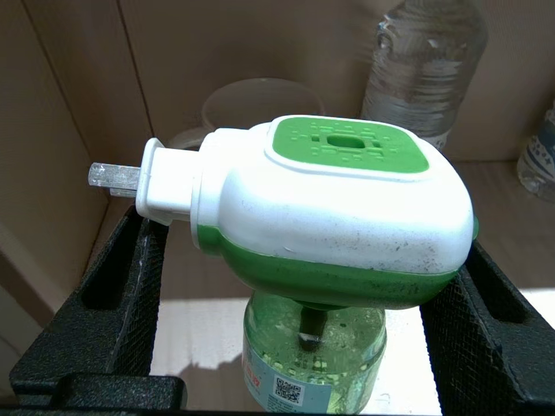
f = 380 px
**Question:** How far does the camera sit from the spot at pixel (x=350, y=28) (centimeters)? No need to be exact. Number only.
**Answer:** 28

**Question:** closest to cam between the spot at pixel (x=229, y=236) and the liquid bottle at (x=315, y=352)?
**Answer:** spot at pixel (x=229, y=236)

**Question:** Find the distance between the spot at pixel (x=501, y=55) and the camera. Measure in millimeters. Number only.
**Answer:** 303

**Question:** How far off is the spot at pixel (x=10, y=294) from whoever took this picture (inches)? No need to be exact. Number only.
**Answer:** 9

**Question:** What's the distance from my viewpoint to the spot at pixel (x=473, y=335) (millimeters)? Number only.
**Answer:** 68

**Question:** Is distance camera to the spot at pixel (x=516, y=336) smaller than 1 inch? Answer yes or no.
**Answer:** no

